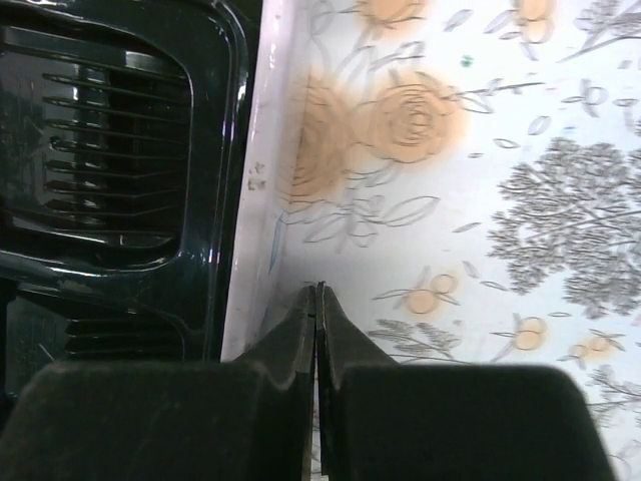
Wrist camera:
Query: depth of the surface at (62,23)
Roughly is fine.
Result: 4 inches
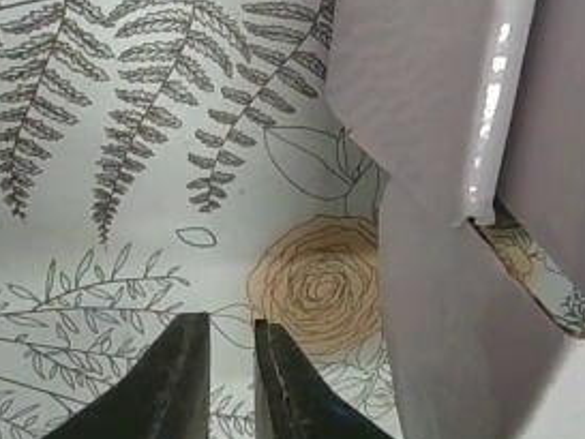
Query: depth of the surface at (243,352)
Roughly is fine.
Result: 8 inches
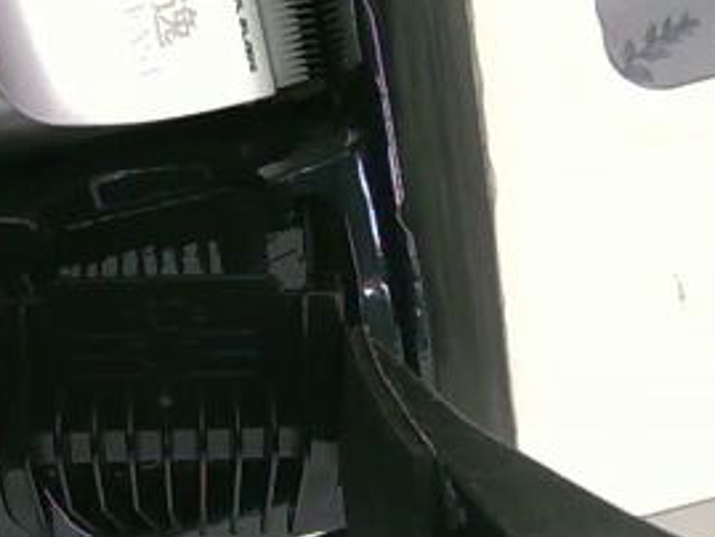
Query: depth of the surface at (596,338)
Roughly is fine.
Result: 6 inches
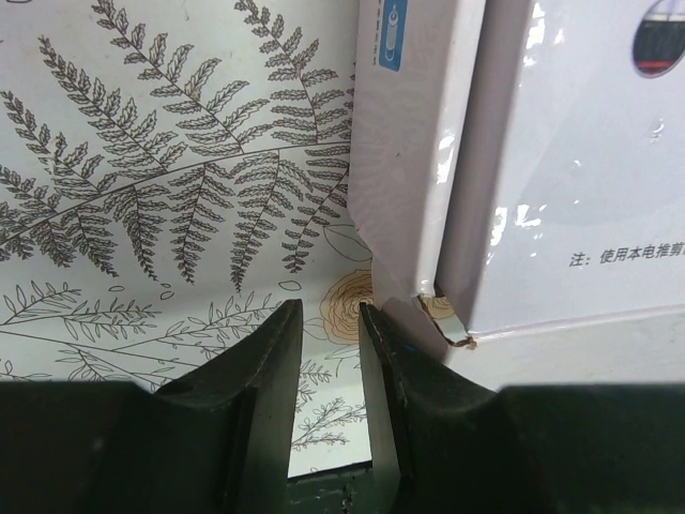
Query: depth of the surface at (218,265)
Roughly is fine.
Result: 6 inches
